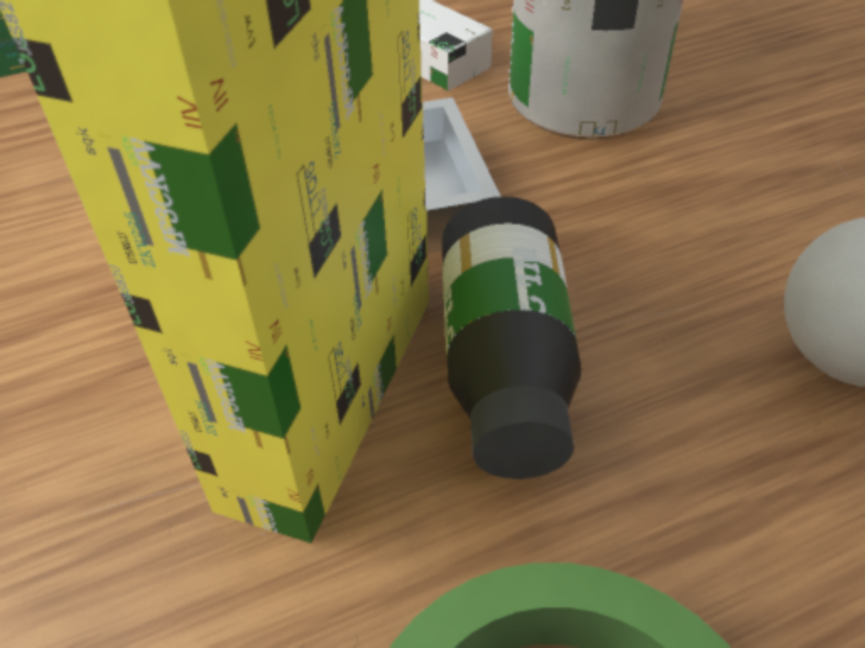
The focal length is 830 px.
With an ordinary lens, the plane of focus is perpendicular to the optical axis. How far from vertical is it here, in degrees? About 48°
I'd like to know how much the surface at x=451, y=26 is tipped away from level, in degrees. About 0°
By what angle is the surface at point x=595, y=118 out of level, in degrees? About 90°
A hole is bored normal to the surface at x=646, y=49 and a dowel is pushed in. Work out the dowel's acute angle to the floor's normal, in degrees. About 90°
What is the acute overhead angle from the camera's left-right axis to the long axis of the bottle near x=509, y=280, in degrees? About 89°
